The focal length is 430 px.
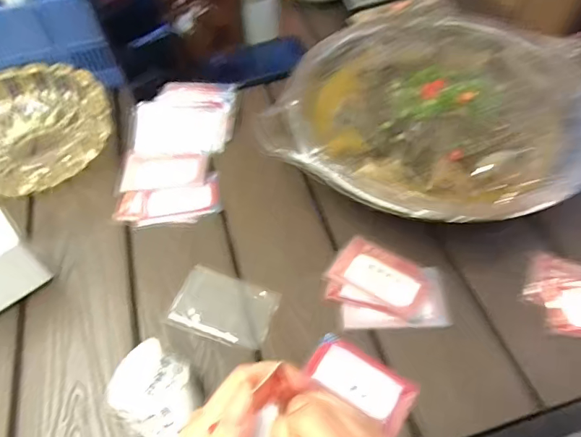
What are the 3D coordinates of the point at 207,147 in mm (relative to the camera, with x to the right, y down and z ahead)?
(-99, -85, 507)

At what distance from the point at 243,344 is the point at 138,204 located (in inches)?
7.87

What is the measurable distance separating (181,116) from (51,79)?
0.175 m

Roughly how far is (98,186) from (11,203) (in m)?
0.097

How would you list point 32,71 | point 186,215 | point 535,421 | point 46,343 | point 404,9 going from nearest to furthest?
point 535,421, point 46,343, point 186,215, point 32,71, point 404,9

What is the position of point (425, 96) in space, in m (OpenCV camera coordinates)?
(0.134, -0.121, 0.422)

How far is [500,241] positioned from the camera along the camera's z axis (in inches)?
16.27

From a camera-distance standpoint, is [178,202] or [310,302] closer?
[310,302]

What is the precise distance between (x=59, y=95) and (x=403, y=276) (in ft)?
1.583

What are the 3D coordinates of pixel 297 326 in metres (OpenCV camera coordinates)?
(0.006, 0.095, 0.377)

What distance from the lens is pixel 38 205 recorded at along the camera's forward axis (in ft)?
1.559

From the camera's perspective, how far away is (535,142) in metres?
0.410

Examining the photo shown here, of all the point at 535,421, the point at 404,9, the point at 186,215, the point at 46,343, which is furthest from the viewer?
the point at 404,9

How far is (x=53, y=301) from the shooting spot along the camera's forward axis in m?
0.405

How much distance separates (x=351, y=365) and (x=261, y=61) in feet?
1.632

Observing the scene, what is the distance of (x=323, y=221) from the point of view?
449 millimetres

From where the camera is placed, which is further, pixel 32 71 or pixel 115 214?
pixel 32 71

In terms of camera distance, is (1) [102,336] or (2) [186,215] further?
(2) [186,215]

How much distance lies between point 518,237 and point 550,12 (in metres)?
0.943

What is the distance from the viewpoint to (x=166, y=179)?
0.488m

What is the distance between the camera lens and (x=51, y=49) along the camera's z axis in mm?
521

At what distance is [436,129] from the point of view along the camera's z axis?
16.32 inches

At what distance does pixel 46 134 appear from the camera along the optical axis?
542 mm
